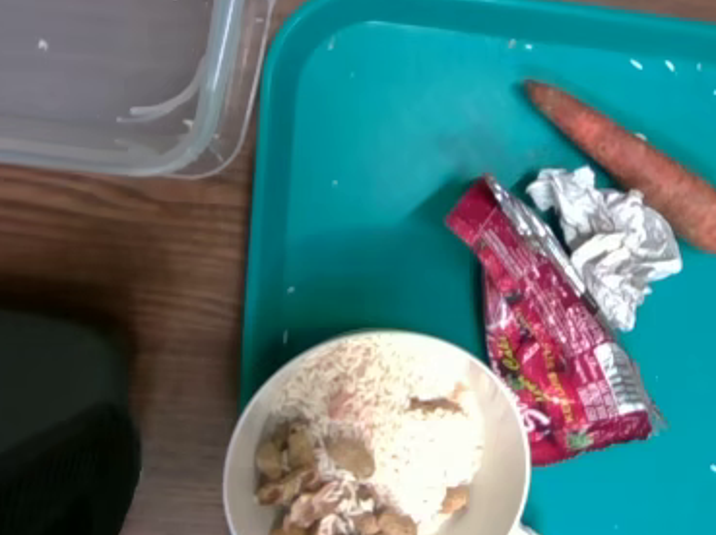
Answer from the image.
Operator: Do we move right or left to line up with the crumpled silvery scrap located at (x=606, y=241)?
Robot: The answer is right.
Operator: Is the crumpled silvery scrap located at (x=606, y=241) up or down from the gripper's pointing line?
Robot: Shift down.
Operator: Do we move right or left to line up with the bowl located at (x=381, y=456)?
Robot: The answer is left.
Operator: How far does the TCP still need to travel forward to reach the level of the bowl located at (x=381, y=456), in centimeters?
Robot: Around 12.5 centimeters to go.
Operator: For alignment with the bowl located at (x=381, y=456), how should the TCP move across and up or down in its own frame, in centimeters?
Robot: You'd move 2.5 centimeters left and 13.8 centimeters down.
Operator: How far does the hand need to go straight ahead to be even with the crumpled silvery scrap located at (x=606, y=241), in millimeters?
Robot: 160 millimeters forward.
